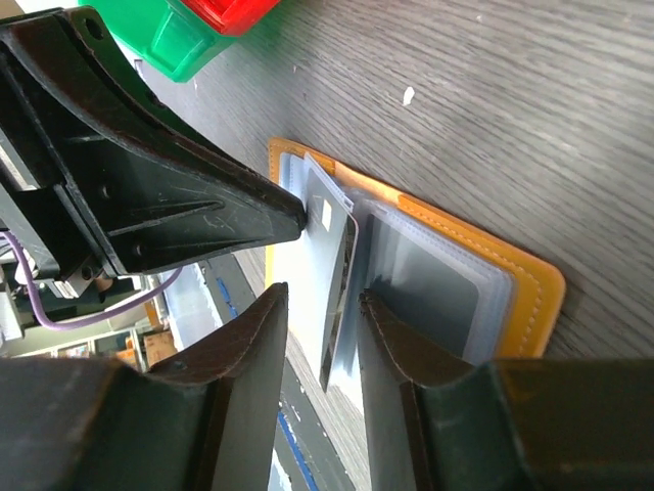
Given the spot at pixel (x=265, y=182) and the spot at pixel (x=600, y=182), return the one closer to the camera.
Measured from the camera, the closer of the spot at pixel (x=265, y=182) and the spot at pixel (x=600, y=182) is the spot at pixel (x=600, y=182).
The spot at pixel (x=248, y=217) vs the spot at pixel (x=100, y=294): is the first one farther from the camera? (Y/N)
N
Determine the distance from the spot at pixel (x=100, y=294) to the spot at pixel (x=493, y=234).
Straight-line distance, the spot at pixel (x=100, y=294) to the spot at pixel (x=493, y=234): 134.7 centimeters.
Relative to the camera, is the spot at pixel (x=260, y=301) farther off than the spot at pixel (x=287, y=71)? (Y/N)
N
